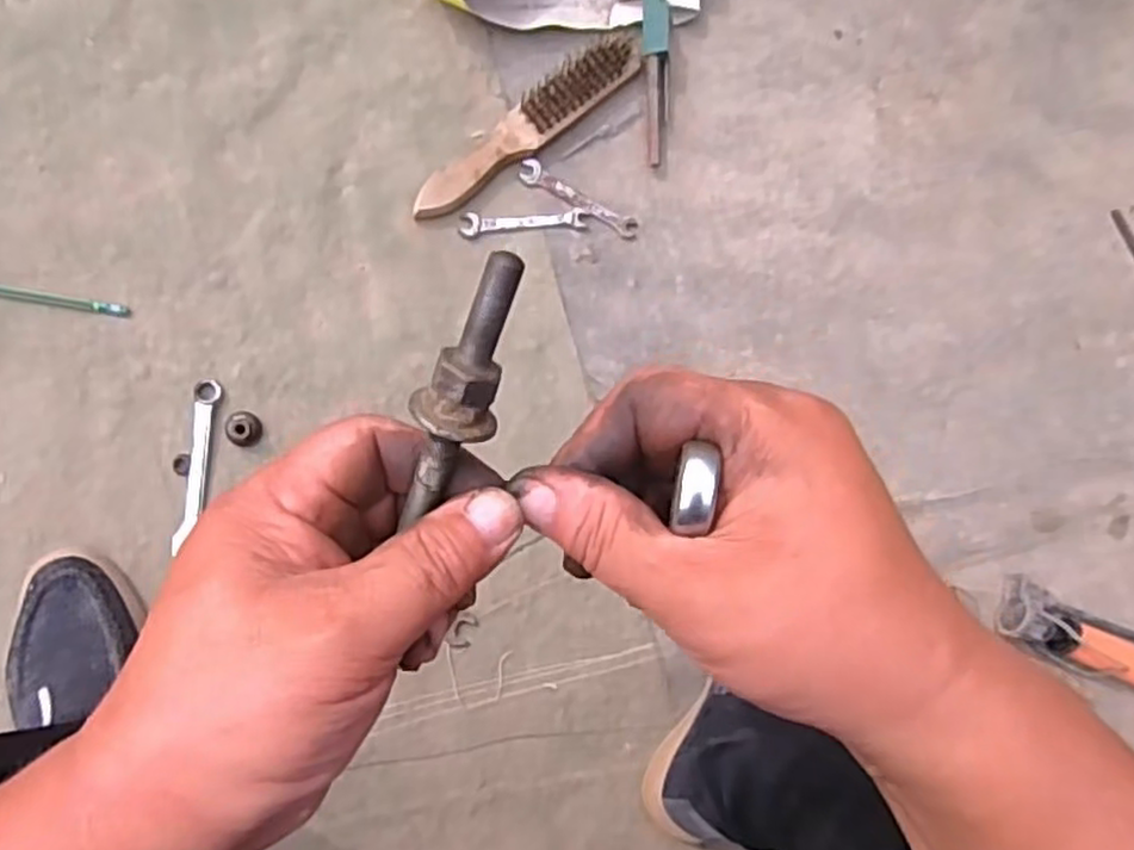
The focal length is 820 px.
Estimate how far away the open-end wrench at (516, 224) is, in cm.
74.5
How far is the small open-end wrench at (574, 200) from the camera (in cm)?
75.9
